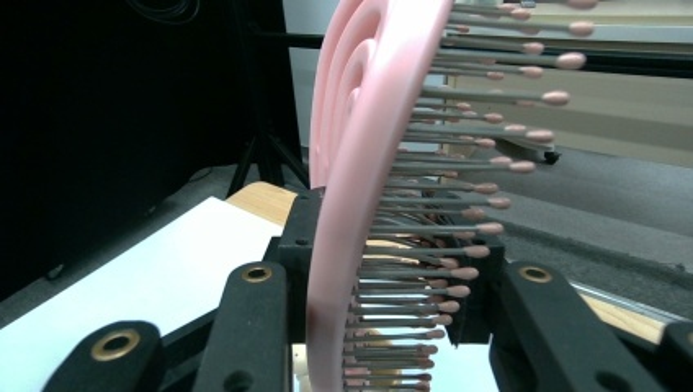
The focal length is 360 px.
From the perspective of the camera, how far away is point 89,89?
1151 mm

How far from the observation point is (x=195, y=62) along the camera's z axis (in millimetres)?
1420

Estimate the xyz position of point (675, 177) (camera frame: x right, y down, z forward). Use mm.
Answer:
(1497, -83, 1601)

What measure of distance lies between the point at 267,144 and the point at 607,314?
141.4 cm

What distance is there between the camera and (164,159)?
1.49 m

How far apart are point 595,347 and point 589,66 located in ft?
3.16

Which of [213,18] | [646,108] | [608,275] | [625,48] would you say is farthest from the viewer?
[213,18]

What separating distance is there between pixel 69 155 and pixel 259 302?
145.5 centimetres

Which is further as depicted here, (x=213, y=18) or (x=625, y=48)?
(x=213, y=18)

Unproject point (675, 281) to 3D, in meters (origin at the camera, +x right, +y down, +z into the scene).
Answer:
(1.080, 0.283, 1.156)

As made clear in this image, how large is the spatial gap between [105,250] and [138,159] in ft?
1.34

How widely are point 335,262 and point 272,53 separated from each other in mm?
1515

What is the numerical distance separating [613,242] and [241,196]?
4.498 ft

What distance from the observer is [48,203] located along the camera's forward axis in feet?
3.90

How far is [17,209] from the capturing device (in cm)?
112.7

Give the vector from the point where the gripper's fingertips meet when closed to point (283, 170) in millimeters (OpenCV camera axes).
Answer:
(-339, -138, 1776)

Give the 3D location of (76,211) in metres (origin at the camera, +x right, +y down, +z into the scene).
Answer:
(-0.973, 0.058, 1.271)

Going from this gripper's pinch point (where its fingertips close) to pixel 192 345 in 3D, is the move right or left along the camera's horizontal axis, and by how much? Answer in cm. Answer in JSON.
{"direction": "left", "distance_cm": 3.8}

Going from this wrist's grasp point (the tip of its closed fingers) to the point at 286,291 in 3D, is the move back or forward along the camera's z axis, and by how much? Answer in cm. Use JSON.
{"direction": "back", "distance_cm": 4.5}

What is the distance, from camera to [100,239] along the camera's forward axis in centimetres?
140.1

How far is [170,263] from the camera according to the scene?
47.1 centimetres

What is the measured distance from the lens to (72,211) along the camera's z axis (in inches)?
49.60

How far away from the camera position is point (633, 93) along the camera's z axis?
107.0 cm

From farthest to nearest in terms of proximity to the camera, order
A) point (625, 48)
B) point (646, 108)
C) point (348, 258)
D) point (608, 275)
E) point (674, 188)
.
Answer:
point (674, 188)
point (608, 275)
point (646, 108)
point (625, 48)
point (348, 258)

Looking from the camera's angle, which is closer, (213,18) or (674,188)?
(213,18)

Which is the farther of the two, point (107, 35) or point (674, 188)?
point (674, 188)

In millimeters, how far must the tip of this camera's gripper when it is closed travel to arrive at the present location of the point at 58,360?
430
